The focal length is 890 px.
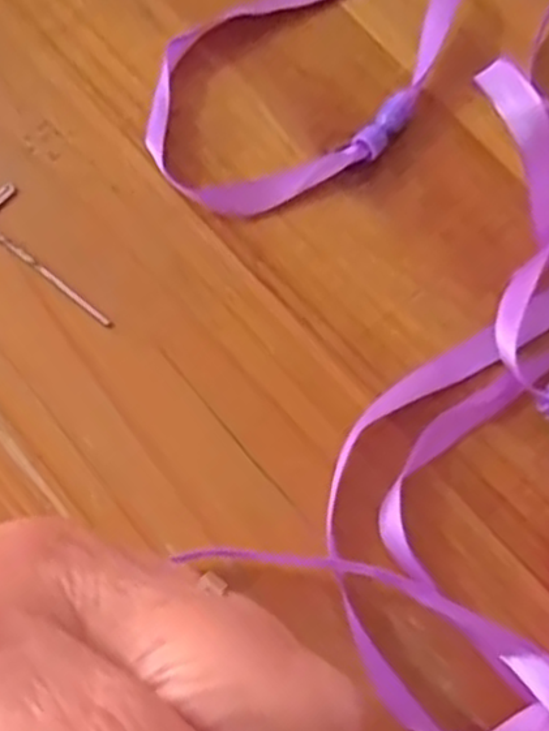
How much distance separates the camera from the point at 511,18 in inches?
11.81

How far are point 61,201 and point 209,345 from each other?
6.1 centimetres

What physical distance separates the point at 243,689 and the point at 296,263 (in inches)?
6.61

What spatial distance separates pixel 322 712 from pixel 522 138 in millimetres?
182

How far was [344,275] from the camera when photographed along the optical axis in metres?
0.26

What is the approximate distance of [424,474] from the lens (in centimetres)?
23.9

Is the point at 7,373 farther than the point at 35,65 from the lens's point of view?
No

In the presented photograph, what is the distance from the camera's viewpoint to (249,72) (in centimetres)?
28.1

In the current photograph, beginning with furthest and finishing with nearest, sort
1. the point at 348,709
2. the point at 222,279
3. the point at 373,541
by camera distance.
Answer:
the point at 222,279 > the point at 373,541 > the point at 348,709

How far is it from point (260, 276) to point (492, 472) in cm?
8.4

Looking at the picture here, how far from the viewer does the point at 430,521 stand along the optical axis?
0.771ft

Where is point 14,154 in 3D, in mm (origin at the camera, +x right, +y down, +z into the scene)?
(-76, -61, 262)

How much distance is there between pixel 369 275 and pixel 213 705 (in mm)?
172

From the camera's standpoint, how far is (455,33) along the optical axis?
29.2cm

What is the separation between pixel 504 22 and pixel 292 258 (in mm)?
107

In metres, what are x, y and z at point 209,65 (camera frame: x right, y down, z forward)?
(-0.020, -0.090, 0.279)

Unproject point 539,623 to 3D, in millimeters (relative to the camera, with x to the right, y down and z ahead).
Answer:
(68, 67, 230)

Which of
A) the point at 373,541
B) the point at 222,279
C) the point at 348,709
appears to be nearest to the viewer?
the point at 348,709

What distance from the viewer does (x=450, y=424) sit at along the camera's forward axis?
243 mm

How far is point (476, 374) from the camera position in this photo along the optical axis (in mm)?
252

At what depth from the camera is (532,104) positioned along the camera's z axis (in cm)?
24.5

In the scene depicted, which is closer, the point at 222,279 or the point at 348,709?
the point at 348,709
